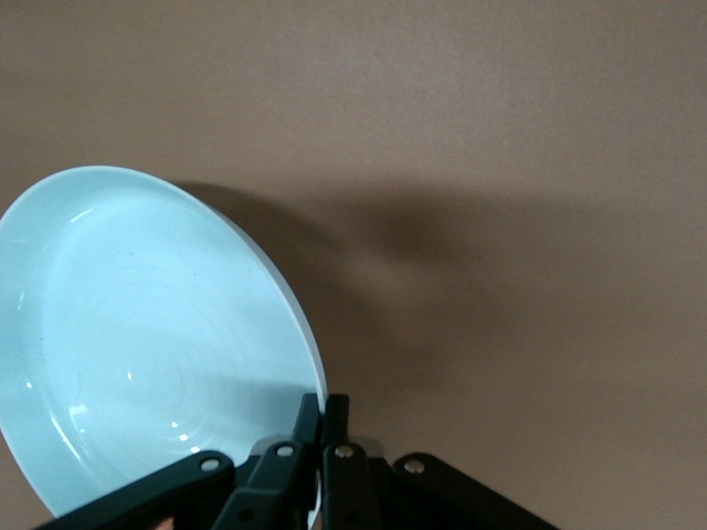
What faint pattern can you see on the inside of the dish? Faint concentric rings
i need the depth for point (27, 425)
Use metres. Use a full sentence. The z-distance from the camera to point (27, 425) is 0.199m.
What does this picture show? It shows a black gripper at the rim of a shiny, pale round dish against a plain brown surface.
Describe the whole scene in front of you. A round, glossy, pale bluish-white dish is at the left, with its rim between the black jaws of the gripper at the bottom. Behind it is a plain brown surface. Soft dark shadows spread across that surface to the right of the dish.
